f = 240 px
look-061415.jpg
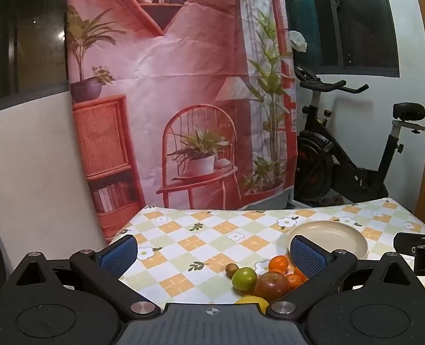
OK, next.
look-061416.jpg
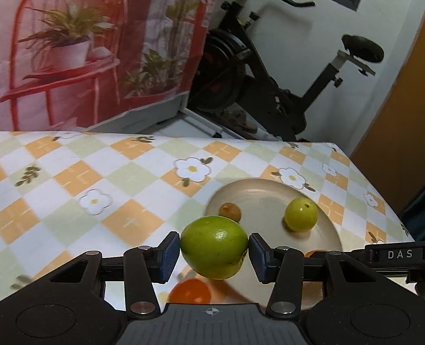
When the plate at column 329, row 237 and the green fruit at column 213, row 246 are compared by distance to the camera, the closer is the green fruit.
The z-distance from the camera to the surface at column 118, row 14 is 633mm.
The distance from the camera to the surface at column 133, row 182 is 320mm.
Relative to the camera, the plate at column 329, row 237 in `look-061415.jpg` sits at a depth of 534mm.
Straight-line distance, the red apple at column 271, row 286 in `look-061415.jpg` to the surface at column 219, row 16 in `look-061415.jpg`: 1165mm.
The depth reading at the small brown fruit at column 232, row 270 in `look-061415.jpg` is 452mm.
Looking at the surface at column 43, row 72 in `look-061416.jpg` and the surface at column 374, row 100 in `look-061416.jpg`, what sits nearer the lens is the surface at column 43, row 72 in `look-061416.jpg`.
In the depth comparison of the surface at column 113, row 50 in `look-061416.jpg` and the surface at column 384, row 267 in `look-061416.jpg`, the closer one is the surface at column 384, row 267 in `look-061416.jpg`.
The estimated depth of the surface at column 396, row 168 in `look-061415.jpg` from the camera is 1256mm.
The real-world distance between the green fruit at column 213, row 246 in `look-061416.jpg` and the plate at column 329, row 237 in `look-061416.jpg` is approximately 241mm.
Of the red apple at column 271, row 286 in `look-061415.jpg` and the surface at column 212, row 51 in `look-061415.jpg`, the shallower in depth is the red apple at column 271, row 286 in `look-061415.jpg`.
